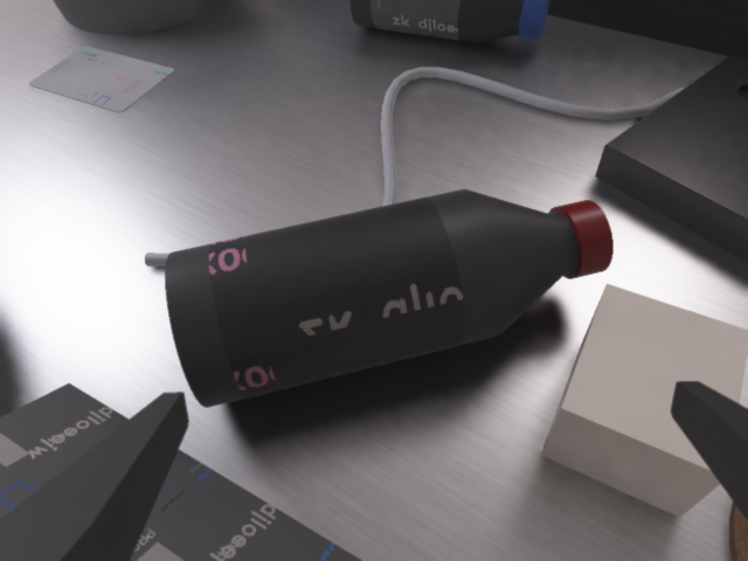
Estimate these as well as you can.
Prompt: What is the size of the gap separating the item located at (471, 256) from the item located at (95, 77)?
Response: 18.3 cm

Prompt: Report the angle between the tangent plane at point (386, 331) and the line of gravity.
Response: 19 deg

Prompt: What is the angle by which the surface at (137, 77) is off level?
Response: 0 deg

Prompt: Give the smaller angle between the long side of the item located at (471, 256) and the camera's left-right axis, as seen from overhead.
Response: 14 deg

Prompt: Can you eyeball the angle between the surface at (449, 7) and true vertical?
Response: 20 deg

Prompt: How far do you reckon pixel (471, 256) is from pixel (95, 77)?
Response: 32.0 cm

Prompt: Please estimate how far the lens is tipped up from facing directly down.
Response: 39 deg

